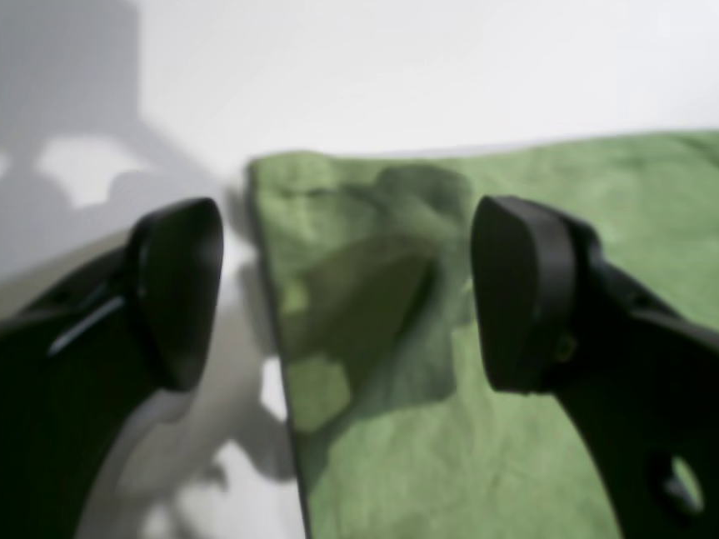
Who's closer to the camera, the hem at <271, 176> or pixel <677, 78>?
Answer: the hem at <271, 176>
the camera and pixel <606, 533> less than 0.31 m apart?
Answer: yes
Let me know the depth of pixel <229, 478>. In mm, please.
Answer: approximately 133 mm
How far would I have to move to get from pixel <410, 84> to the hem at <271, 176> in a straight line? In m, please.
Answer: approximately 0.050 m
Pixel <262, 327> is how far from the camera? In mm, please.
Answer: approximately 129 mm
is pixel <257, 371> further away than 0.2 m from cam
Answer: no
